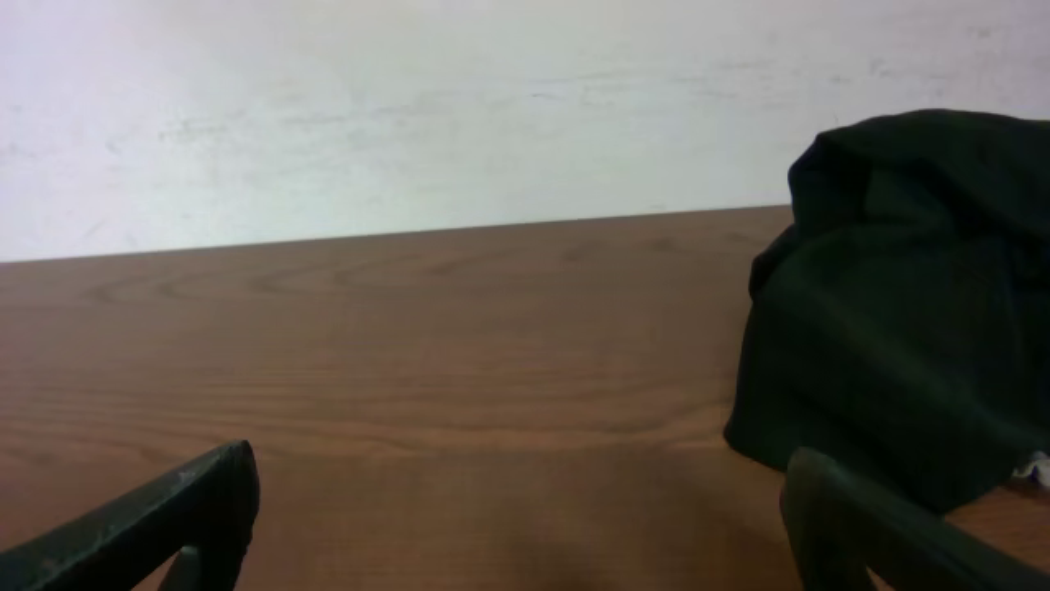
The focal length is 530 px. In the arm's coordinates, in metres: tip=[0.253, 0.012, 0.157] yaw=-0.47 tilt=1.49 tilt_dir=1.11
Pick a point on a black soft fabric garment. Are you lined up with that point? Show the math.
Black soft fabric garment: at (894, 358)
Where the gripper would land if it went straight down: below the image
Offset right in the image: about 0.163 m
Offset up in the image: about 0.138 m
Image right, in the arm's axes = (cos(yaw), sin(yaw)) = (cos(-0.47), sin(-0.47)) = (0.892, -0.453)
Image up, in the arm's axes = (-sin(yaw), cos(yaw)) = (0.453, 0.892)
Move = offset right * image right + offset up * image up = 0.163 * (0.892, -0.453) + 0.138 * (0.453, 0.892) = (0.208, 0.049) m
New position = tip + move = (0.253, 0.012) + (0.208, 0.049) = (0.461, 0.061) m
Length of the move = sqrt(0.208^2 + 0.049^2) = 0.214 m
Lined up (within 0.02 m)? 0.214 >= 0.02, so no
